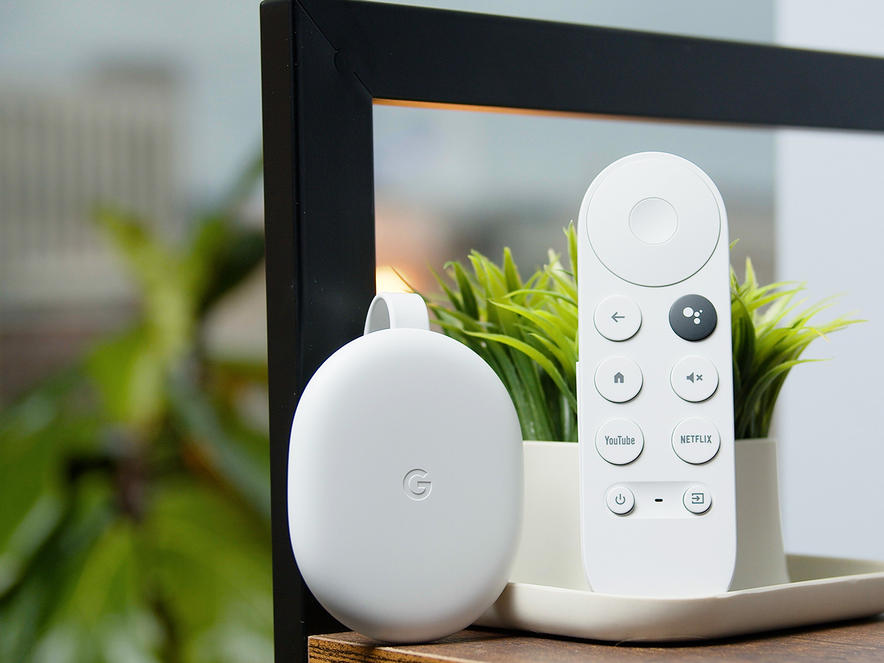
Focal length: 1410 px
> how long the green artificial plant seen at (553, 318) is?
About 12.6 centimetres, I think.
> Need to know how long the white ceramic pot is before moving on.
7.3 centimetres or so.
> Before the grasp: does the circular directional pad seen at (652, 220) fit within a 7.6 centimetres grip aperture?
yes
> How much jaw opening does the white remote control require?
4.0 centimetres or so.
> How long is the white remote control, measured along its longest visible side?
around 12.0 centimetres
